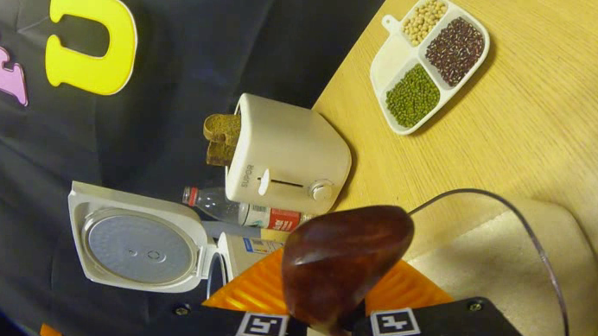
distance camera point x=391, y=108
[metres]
0.30 metres.

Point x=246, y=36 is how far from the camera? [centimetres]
50 centimetres.

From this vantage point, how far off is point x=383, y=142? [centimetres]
33 centimetres.

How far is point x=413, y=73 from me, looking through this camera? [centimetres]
27 centimetres.

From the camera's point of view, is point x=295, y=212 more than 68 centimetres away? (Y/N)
N.

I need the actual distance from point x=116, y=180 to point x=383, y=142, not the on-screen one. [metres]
0.83 metres.

